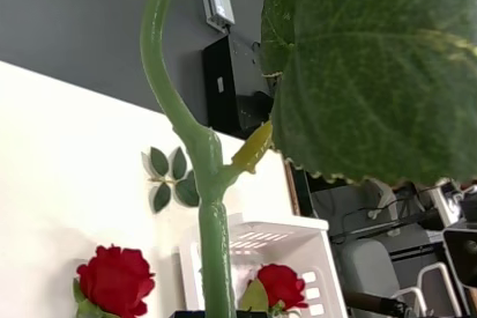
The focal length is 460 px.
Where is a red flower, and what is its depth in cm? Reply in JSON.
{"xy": [113, 279], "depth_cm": 45.8}
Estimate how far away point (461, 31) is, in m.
0.07
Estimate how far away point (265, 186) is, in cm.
89.6
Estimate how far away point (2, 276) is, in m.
0.42
